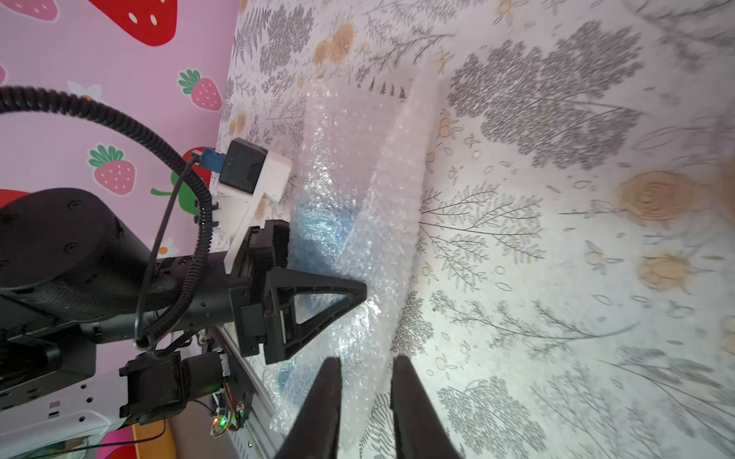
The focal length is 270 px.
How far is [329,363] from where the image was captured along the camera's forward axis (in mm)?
90

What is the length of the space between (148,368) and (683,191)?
0.597 m

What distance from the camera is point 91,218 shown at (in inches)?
6.54

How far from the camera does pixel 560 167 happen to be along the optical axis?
18.6cm

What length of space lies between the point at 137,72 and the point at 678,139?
772 millimetres

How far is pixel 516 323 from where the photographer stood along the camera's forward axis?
0.657 feet

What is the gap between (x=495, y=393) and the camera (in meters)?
0.209

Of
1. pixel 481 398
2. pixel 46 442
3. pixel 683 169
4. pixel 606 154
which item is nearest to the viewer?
pixel 683 169

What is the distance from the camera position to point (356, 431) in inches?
11.09

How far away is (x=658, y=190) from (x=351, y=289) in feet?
0.657

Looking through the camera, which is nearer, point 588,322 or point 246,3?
point 588,322

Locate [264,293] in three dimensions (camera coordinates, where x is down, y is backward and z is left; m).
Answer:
(0.042, -0.194, 0.073)

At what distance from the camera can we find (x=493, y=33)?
0.217m

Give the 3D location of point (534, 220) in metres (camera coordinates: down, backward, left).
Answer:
(-0.006, -0.195, -0.118)

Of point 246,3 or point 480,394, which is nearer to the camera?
point 480,394

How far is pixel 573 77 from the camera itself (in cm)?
18.2

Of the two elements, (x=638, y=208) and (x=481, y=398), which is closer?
(x=638, y=208)

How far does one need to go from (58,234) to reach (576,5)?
355 mm

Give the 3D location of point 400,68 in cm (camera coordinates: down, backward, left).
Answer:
(-15.4, -27.7, -3.4)

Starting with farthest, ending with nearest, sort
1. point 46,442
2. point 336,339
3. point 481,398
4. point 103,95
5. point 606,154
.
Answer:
point 103,95
point 46,442
point 336,339
point 481,398
point 606,154

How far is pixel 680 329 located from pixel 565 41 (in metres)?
0.177

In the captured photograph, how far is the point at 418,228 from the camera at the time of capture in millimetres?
248

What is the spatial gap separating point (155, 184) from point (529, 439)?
0.751 meters
